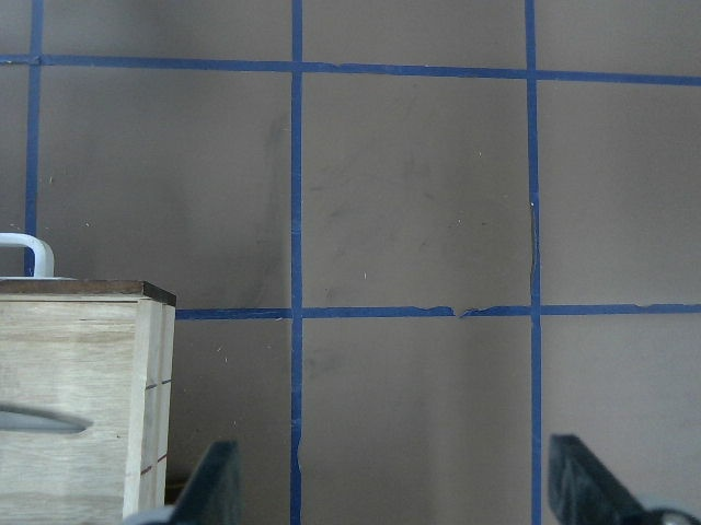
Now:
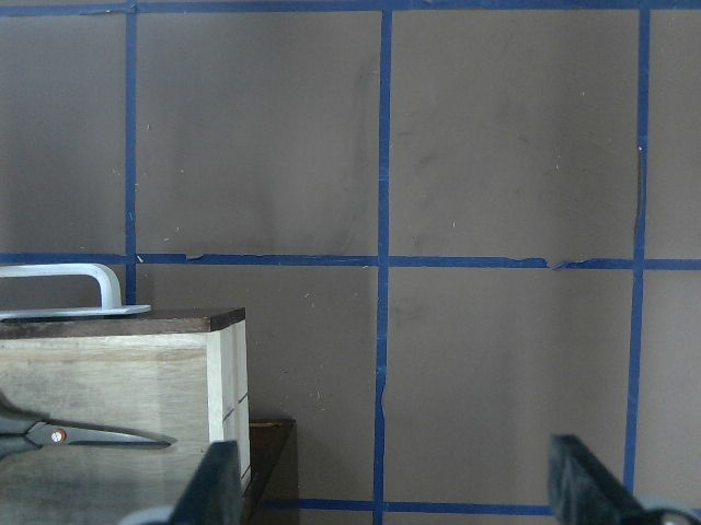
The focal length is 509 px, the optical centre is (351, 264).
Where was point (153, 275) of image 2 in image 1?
hidden
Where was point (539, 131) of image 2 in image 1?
[442, 188]
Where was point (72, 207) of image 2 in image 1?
out of view
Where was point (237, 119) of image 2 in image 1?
[146, 173]
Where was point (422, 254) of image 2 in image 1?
[335, 305]
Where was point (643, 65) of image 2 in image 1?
[532, 128]
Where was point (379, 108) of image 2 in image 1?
[291, 164]
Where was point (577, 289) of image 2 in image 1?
[482, 335]
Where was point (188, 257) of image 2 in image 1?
hidden
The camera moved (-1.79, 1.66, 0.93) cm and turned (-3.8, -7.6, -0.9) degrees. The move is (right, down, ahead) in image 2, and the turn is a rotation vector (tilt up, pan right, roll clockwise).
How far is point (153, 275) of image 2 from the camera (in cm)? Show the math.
Match in image 1: hidden, so can't triangulate
Depth by eye ~ 49.1 cm
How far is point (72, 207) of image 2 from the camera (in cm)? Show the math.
Match in image 1: out of view, so can't triangulate
Depth by eye ~ 49.1 cm
